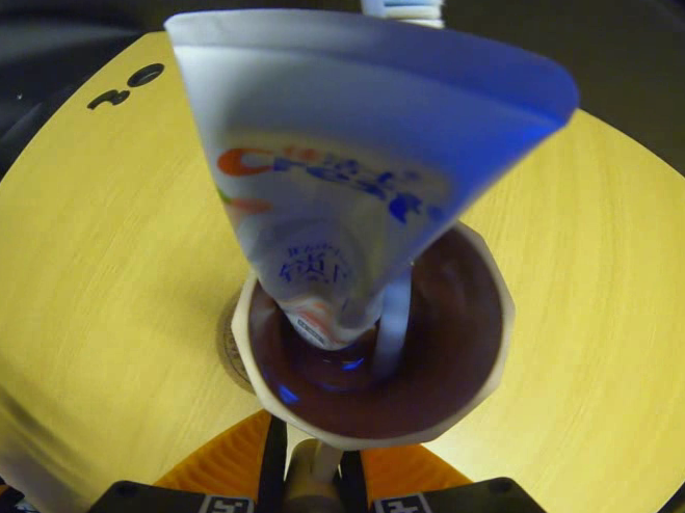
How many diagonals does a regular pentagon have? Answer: A regular pentagon has five diagonals.
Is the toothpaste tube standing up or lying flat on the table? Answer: It is standing up, with its narrow end down inside the cup.
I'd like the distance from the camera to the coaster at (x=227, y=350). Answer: 8.2 inches
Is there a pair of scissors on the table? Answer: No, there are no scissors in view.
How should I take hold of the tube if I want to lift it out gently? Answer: Pinch its wide, flat end lightly and pull straight up, without squeezing the body and pushing out the contents.
